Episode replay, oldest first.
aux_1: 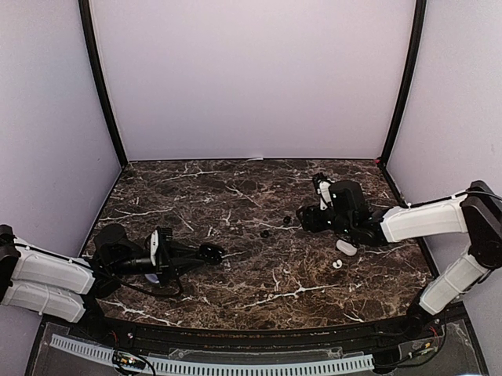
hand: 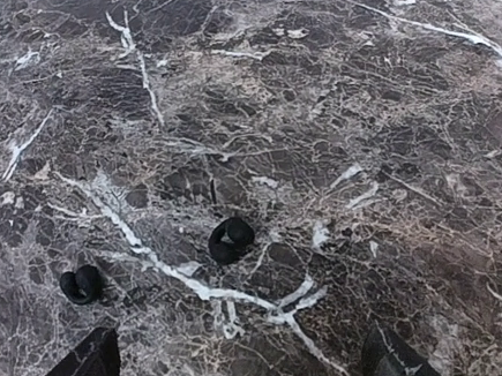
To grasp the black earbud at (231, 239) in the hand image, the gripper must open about 0.027 m.
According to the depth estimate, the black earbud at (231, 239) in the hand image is 0.208 m from the camera.
